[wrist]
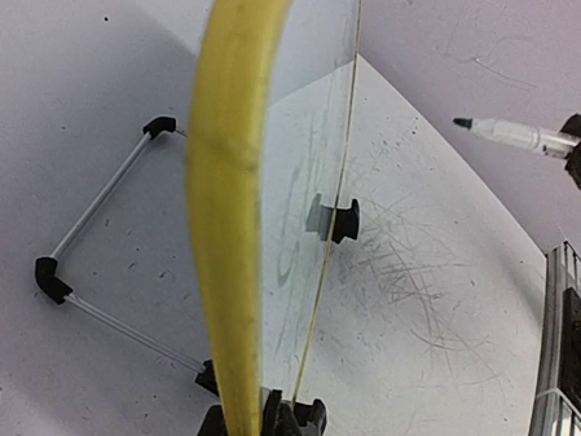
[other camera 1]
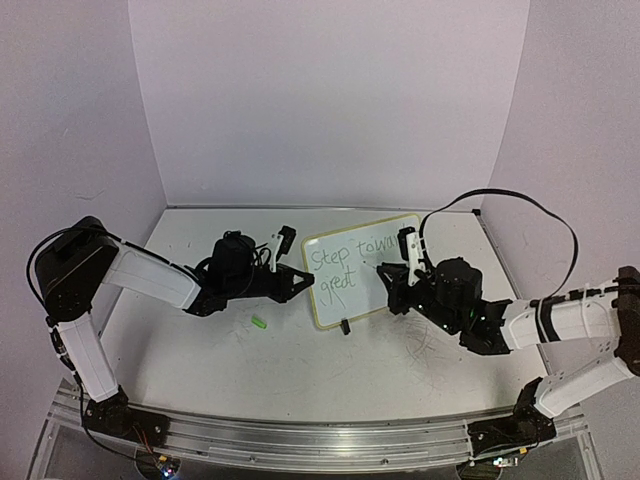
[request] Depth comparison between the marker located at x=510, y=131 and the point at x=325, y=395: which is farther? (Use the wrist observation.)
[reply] The point at x=325, y=395.
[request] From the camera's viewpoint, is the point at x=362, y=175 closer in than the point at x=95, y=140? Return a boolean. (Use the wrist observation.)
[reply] False
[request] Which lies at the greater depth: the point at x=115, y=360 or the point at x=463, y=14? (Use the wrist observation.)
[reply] The point at x=463, y=14.
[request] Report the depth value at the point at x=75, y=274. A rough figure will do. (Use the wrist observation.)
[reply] 21 cm.
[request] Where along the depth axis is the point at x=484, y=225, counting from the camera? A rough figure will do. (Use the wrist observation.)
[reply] 53 cm.
